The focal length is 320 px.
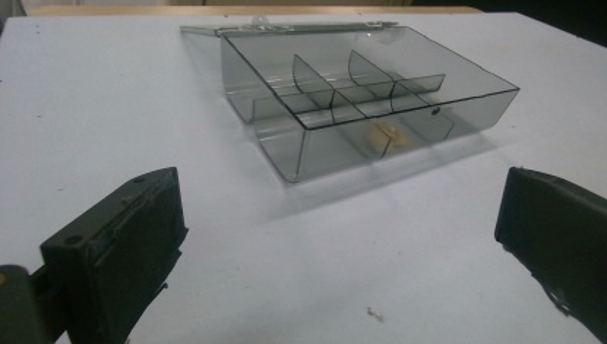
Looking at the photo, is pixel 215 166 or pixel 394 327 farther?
pixel 215 166

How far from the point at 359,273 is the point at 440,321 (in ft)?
0.13

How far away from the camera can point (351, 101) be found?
241mm

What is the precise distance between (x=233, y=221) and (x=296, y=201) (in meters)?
0.04

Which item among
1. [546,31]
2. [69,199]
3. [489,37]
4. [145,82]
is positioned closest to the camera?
[69,199]

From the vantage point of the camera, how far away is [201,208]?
163 millimetres

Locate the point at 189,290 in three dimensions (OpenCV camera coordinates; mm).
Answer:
(-47, 49, 130)

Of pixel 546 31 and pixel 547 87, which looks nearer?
pixel 547 87

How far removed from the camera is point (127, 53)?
278mm

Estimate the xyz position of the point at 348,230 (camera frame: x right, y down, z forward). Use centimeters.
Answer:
(2.4, 3.1, 16.6)

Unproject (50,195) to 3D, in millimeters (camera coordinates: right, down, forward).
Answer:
(-124, 12, 155)

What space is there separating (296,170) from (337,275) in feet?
0.19

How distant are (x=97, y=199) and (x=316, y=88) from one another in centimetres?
16.2

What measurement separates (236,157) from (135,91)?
0.10 m

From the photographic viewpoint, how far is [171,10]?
1.374 ft

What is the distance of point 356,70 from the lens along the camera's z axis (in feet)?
0.94

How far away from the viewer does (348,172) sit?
20.0 centimetres

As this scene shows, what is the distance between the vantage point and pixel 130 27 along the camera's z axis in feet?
1.06

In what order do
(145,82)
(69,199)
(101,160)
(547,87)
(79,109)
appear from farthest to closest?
(547,87)
(145,82)
(79,109)
(101,160)
(69,199)

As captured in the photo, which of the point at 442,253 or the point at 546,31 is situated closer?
the point at 442,253

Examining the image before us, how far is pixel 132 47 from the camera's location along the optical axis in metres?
0.29

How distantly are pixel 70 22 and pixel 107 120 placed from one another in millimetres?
184

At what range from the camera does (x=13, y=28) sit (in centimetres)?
28.3
